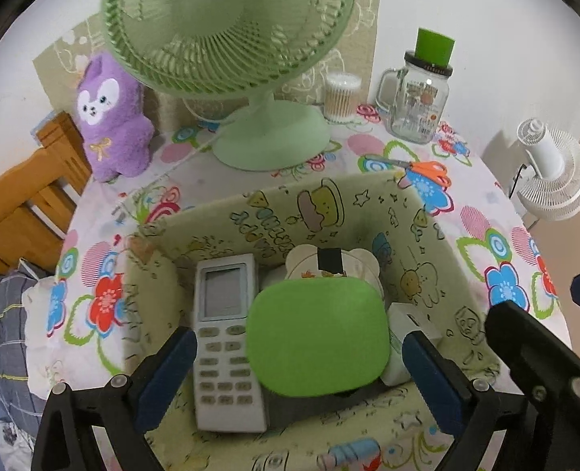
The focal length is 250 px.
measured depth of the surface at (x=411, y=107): 29.4 cm
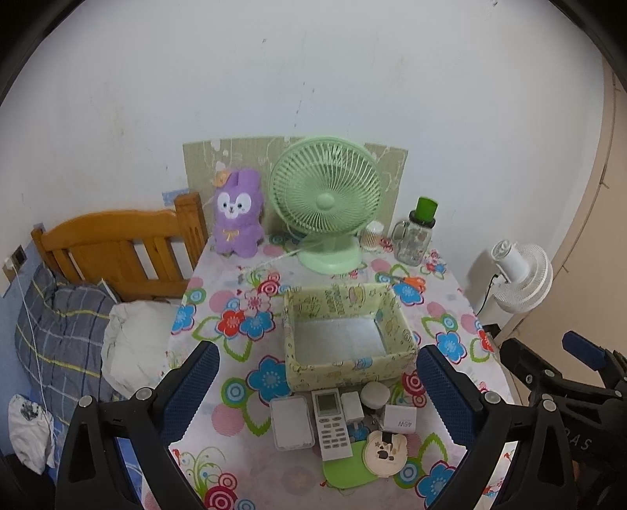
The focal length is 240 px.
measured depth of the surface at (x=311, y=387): 35.1 cm
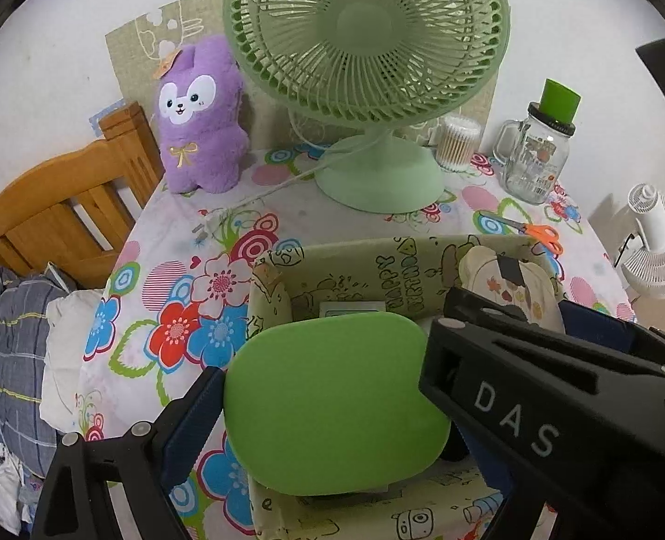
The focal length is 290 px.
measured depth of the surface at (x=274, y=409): 9.8 cm
